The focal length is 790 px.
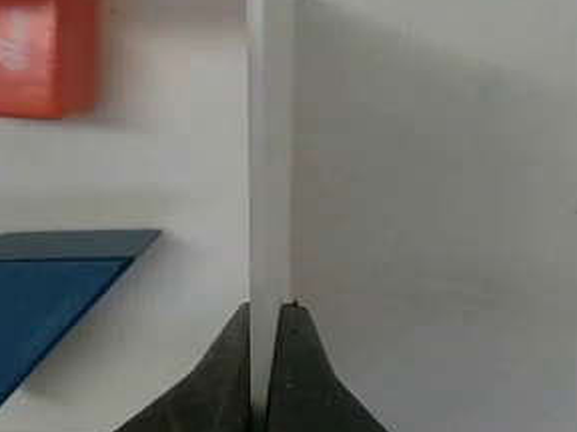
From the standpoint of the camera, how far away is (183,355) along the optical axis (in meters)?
0.210

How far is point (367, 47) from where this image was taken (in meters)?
0.207

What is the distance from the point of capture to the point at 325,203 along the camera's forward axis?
21.1 centimetres

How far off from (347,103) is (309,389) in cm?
12.1

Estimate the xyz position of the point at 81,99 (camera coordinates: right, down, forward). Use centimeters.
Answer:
(-5.0, -2.8, 19.0)

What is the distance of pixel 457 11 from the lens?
0.206 meters

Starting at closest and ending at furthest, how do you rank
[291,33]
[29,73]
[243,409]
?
[243,409] → [29,73] → [291,33]

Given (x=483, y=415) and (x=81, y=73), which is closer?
(x=81, y=73)

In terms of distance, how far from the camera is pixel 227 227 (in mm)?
206

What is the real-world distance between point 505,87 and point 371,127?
1.48 inches

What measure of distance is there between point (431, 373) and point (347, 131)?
0.071m

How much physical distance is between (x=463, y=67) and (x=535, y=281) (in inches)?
2.44

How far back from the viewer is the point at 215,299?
0.683 feet

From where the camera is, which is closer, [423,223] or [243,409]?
[243,409]

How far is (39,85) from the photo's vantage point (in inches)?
6.80

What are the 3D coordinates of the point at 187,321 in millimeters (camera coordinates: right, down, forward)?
(-27, 28, 209)

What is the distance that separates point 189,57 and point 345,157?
4.8cm

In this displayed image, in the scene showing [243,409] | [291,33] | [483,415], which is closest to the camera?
[243,409]

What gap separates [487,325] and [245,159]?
0.266 ft

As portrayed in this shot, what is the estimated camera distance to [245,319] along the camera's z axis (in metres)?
0.135

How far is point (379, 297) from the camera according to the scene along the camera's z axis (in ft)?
0.705

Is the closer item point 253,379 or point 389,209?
point 253,379

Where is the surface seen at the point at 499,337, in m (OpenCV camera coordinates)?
(0.059, 0.034, 0.217)
